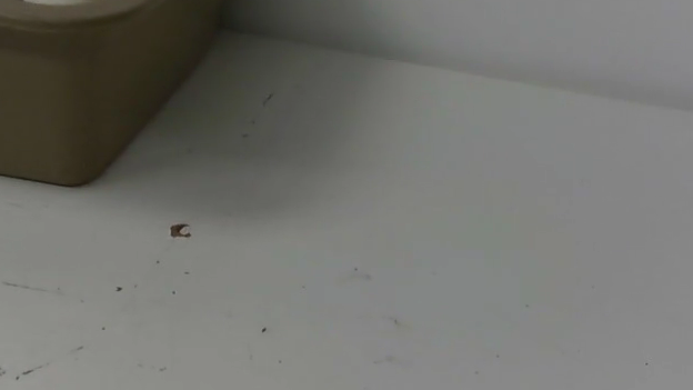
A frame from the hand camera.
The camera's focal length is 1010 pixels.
What's the z-distance of the brown crumb near <180, 231> from the camera?
[A] 5 inches
[B] 17 inches
[C] 8 inches
[D] 11 inches
[B]
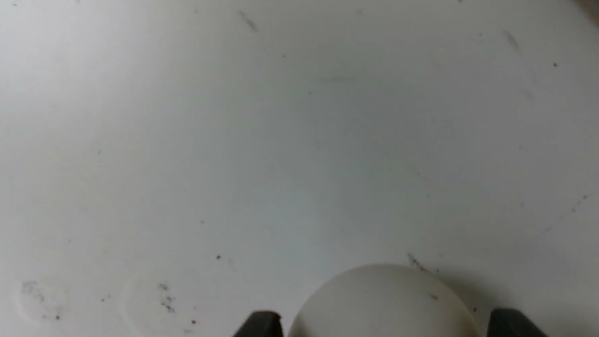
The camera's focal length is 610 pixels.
What's the z-distance of the spot at pixel <23, 39> from the camera?
[A] 6 inches
[B] 9 inches
[A]
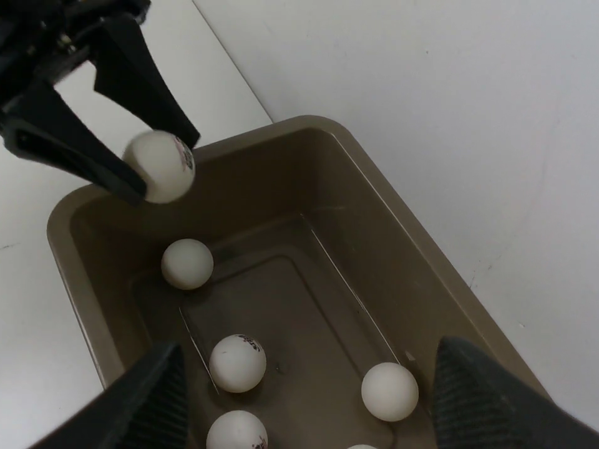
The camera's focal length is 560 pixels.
What's the z-distance of the spot at pixel <221, 323> from the camera?
[A] 17 inches
[B] 6 inches
[C] 10 inches
[D] 29 inches
[A]
